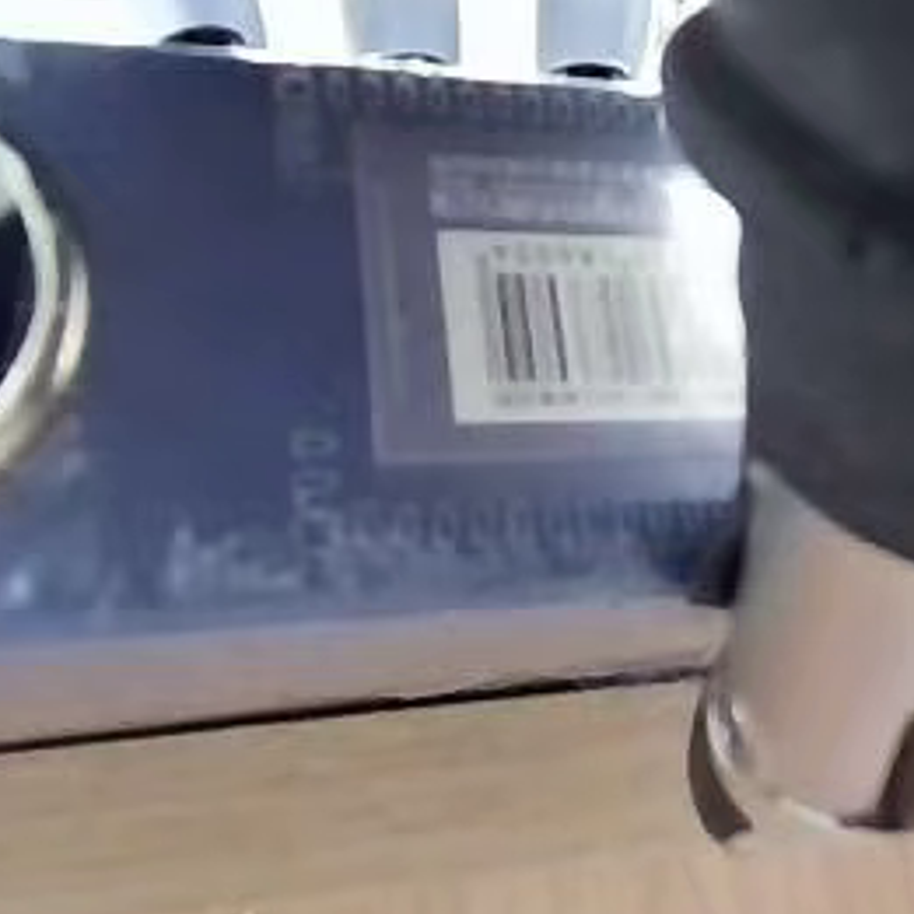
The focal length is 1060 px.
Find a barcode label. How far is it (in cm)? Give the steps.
Position in the image: (569, 327)
Edge pixels: (590, 236), (590, 421)
Span in the image = 421 - 236 = 185 px
Real span: about 1.9 cm
Depth = focal length * real span / span in the image = 1060 * 1.9 / 185 = 10.9 cm
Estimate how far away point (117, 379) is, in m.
0.09
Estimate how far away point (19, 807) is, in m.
0.11
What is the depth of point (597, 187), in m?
0.11
